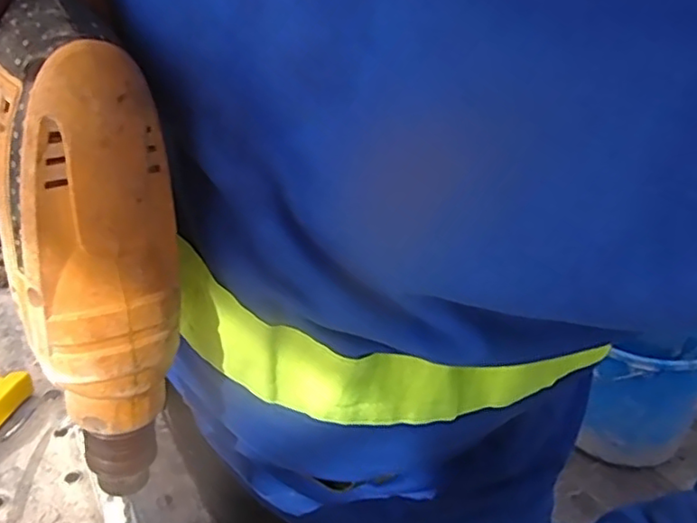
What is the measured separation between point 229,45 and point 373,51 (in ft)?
0.186

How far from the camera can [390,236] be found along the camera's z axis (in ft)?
0.675

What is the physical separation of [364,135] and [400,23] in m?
0.035

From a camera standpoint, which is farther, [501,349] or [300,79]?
[501,349]

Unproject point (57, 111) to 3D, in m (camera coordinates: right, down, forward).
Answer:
(-0.092, -0.047, 0.185)

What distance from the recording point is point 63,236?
0.202 metres

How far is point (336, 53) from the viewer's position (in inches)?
6.98

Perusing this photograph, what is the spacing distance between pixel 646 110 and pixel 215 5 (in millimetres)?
128

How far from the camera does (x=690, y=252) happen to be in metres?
0.172

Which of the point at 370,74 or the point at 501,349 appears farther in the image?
the point at 501,349

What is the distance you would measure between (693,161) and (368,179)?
8.4 centimetres

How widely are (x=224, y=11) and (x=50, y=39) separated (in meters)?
0.059

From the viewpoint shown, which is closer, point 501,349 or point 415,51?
point 415,51

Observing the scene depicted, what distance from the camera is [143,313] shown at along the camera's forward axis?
8.82 inches

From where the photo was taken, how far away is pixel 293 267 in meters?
0.236

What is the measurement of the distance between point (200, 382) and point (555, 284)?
0.598 ft

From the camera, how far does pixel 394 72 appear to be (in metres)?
0.171

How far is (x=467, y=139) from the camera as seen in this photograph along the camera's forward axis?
0.172 metres

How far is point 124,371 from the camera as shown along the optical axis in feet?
0.734

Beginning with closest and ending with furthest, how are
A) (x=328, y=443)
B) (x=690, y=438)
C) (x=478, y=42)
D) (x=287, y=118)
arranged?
(x=478, y=42)
(x=287, y=118)
(x=328, y=443)
(x=690, y=438)

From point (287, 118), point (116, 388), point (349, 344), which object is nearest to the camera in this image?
point (287, 118)

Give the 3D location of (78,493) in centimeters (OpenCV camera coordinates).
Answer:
(-18.2, 15.6, 39.1)

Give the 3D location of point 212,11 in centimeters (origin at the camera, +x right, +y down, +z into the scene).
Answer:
(-4.5, -8.1, 19.9)
